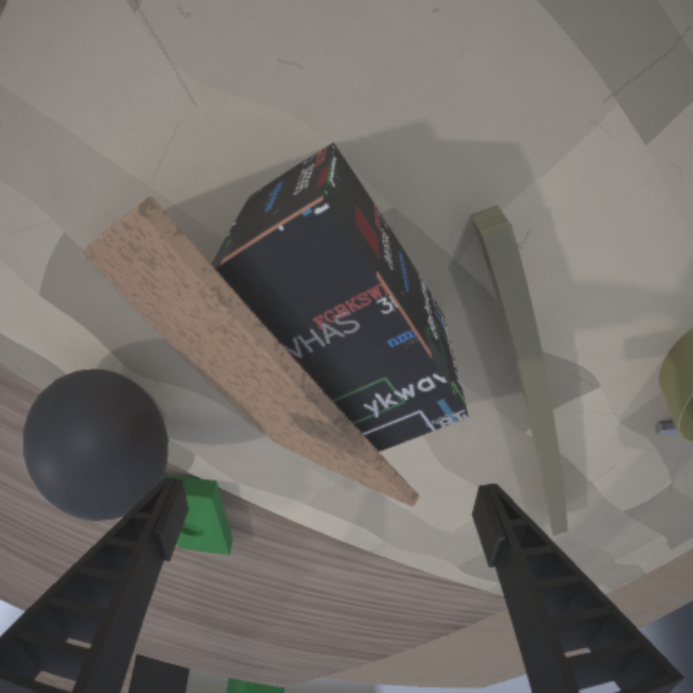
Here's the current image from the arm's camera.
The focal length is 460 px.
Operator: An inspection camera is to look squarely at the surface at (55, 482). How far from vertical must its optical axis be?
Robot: Around 22 degrees.
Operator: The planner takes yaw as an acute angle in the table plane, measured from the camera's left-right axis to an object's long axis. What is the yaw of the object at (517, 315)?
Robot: Around 65 degrees.
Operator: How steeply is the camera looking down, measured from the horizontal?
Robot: Around 52 degrees.
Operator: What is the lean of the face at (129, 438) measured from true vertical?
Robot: Around 14 degrees.
